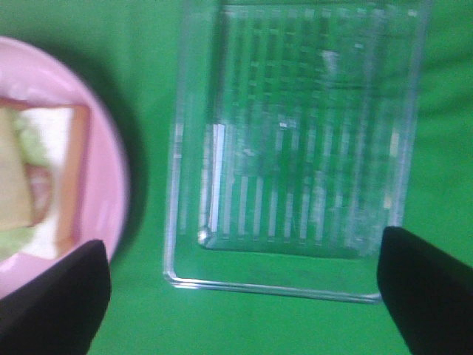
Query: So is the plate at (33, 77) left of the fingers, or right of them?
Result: Hmm, left.
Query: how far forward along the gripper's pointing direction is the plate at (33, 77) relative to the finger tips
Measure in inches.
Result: 6.9 inches from the fingertips.
